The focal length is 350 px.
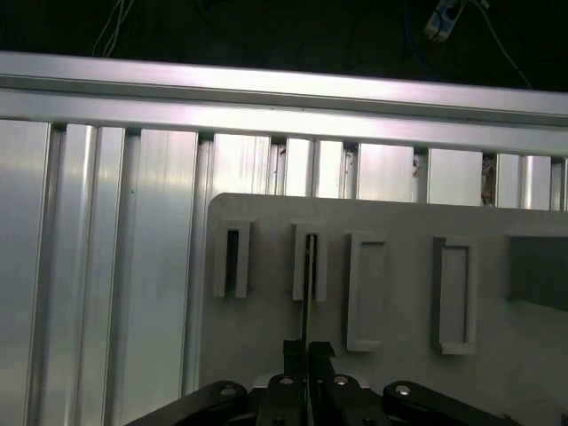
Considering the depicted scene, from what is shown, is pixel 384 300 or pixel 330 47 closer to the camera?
pixel 384 300

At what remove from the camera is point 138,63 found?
19.1 cm

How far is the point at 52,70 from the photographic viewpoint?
0.619ft

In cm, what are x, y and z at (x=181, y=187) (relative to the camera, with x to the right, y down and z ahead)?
(-5.5, -1.7, 19.1)

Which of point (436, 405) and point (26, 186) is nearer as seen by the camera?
point (436, 405)

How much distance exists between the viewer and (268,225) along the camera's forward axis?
0.184 meters

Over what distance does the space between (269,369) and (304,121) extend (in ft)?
0.441

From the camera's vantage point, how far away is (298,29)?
1.041 m

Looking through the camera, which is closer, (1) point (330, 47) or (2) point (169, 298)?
(2) point (169, 298)

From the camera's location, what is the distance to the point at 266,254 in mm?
183

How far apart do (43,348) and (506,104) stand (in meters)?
0.288

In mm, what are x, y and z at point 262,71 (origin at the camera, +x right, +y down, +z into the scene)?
(-11, -81, 195)

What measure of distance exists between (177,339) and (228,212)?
0.073 meters

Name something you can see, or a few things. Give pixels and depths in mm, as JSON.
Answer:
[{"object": "upright post", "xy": [299, 261], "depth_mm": 168}, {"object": "ram stick", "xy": [306, 306], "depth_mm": 170}]

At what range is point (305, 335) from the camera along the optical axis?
16.5 cm

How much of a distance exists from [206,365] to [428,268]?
0.416 feet

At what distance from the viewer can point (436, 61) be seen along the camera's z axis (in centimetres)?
105.3

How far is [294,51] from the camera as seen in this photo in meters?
1.038
